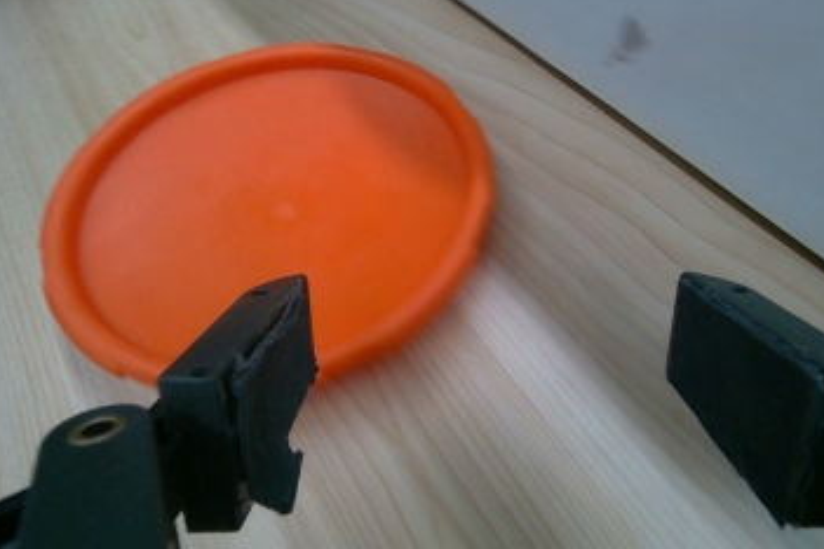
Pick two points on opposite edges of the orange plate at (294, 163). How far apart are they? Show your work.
True span ≈ 15.8 cm
Opposite edges: (45, 215), (488, 209)
Span in pixels = √((488 − 45)² + (215 − 209)²) = 443 px
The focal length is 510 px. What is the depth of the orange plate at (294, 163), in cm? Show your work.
Distance = focal length × true span ÷ span in pixels = 510 × 15.8 ÷ 443 = 18.2 cm
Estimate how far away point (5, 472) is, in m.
0.148
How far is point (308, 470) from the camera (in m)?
0.143
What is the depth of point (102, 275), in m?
0.173
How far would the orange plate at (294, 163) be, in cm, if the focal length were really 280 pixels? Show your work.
Distance = focal length × true span ÷ span in pixels = 280 × 15.8 ÷ 443 = 10.0 cm
